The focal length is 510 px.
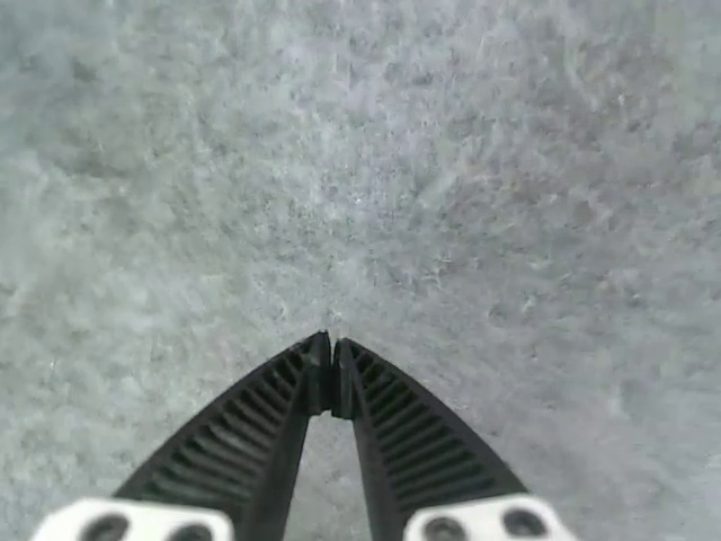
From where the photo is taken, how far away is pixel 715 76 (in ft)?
0.537

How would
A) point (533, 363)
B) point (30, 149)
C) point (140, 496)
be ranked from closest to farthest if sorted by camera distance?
point (140, 496) < point (30, 149) < point (533, 363)

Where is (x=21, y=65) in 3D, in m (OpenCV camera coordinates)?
(-0.101, -0.060, 0.154)

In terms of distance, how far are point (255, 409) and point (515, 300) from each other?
0.106 m

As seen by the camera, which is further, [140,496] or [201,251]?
[201,251]

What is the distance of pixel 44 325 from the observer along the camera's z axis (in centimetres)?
17.0

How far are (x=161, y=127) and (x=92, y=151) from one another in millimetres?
23

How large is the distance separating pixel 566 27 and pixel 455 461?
137 millimetres

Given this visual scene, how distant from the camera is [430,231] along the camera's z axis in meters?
0.170

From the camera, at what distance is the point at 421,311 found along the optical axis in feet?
0.575

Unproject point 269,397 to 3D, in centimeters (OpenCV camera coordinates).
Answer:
(-1.8, 2.7, 10.6)

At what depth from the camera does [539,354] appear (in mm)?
180

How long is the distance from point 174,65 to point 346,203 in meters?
0.067

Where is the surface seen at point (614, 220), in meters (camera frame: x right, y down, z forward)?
(0.086, -0.015, 0.172)

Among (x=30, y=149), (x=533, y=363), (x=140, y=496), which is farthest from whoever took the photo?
(x=533, y=363)

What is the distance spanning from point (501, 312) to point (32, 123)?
16.2cm

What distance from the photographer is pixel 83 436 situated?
0.179 metres

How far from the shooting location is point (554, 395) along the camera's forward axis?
0.600 feet

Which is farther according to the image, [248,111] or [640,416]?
[640,416]

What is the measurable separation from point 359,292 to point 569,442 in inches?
3.76

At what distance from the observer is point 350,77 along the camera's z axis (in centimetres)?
16.1

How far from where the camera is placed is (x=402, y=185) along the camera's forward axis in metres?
0.167
